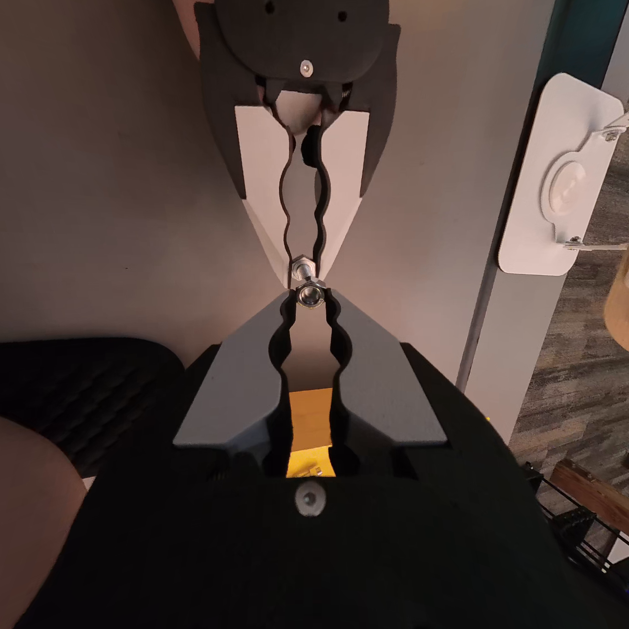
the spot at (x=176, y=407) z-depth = 7.2 cm
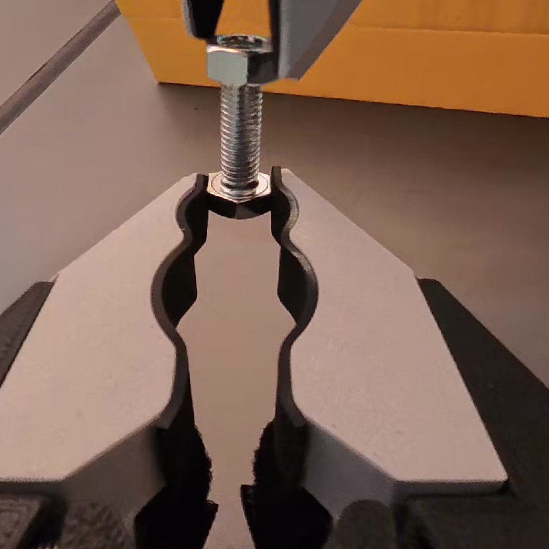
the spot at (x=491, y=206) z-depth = 25.4 cm
